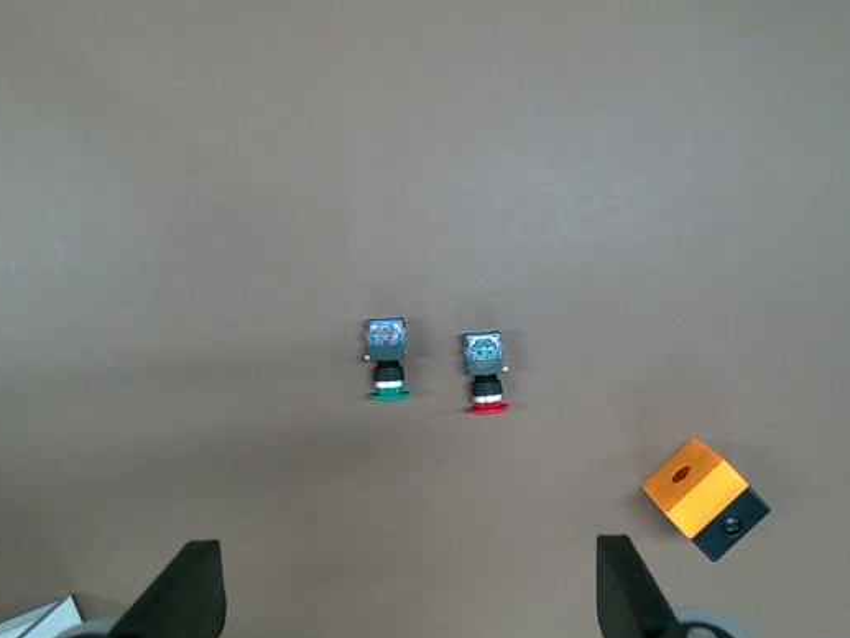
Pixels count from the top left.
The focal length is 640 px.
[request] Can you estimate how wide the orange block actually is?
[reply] Probably around 0.072 meters.
